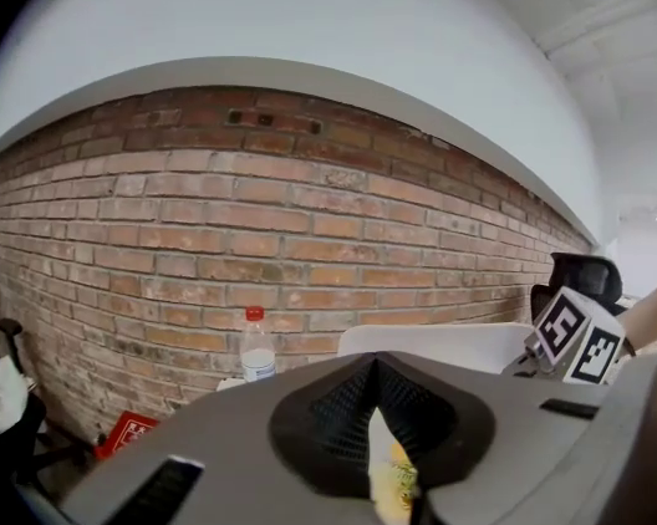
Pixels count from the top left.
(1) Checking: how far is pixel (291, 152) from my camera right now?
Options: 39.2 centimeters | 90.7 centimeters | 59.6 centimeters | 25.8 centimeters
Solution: 39.2 centimeters
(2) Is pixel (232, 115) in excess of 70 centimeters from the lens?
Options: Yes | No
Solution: No
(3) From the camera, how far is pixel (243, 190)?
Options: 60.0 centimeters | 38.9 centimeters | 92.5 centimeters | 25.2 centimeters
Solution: 38.9 centimeters
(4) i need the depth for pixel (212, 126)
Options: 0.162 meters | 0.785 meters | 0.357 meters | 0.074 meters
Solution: 0.357 meters
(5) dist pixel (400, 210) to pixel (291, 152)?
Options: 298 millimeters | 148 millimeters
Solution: 298 millimeters
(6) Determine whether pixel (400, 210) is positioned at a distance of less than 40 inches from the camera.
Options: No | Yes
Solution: Yes
